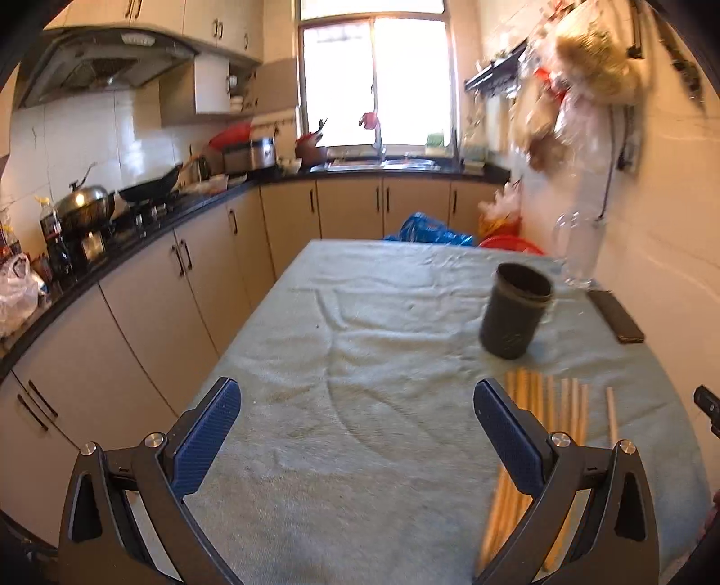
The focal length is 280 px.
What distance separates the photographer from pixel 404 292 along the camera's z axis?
0.457 meters

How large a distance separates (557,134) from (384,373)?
2.670ft

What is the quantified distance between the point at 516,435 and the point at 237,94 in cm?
231.1

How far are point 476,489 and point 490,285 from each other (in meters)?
0.372

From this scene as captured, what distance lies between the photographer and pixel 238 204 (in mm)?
1285

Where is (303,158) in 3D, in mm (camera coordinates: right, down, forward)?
(-360, -939, 1641)

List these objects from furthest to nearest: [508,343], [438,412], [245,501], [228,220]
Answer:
[228,220], [508,343], [438,412], [245,501]

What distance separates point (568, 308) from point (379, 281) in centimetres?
35.8

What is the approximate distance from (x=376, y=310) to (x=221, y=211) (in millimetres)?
1086

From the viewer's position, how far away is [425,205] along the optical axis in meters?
1.417

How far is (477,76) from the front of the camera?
1110 mm

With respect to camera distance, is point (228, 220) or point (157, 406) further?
point (228, 220)

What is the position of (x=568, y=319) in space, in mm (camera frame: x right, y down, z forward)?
(357, 34, 370)

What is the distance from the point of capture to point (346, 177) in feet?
4.580

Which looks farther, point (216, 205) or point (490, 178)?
point (490, 178)

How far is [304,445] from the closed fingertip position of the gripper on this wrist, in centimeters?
15.3

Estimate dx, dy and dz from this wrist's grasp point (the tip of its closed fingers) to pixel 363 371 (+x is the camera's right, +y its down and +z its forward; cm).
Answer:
(0.7, 4.8, 18.2)

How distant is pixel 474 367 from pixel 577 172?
0.846 metres

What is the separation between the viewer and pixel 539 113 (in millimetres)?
663

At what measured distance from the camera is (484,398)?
99 mm

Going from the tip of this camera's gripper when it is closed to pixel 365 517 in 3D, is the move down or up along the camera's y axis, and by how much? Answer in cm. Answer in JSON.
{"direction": "down", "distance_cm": 14.0}

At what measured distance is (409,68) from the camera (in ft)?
4.778

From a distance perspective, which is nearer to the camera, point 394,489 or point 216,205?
point 394,489

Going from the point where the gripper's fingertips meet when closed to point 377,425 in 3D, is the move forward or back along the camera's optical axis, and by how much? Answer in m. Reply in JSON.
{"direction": "forward", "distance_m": 0.121}

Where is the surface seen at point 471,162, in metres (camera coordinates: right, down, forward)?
(0.763, -0.926, 1.586)

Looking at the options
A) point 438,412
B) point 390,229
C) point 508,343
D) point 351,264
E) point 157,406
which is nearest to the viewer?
point 438,412

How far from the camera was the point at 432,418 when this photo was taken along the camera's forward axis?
255 millimetres
